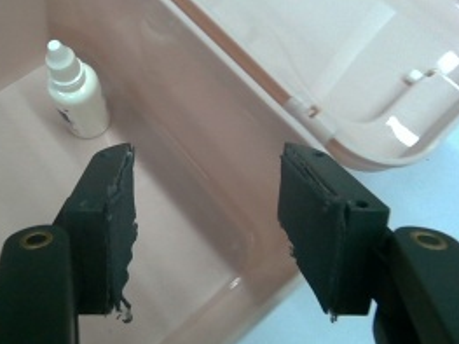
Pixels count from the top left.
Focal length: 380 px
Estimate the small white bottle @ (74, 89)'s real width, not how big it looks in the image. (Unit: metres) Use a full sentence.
For the small white bottle @ (74, 89), the width is 0.028 metres.

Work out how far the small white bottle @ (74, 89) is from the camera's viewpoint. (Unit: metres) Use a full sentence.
Along the camera's viewing axis, the small white bottle @ (74, 89) is 0.214 metres out.

